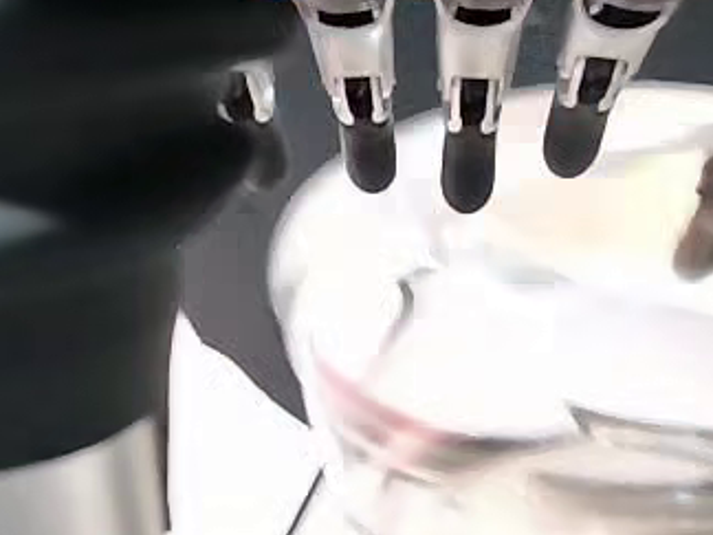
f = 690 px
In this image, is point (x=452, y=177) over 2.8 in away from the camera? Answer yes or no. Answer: Yes.
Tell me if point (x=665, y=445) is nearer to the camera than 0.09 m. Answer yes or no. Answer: No.
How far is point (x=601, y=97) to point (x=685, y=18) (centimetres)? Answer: I get 6.4 cm.
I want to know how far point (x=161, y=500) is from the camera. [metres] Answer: 0.076 m.
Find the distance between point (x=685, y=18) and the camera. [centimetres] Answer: 18.2 cm, roughly.
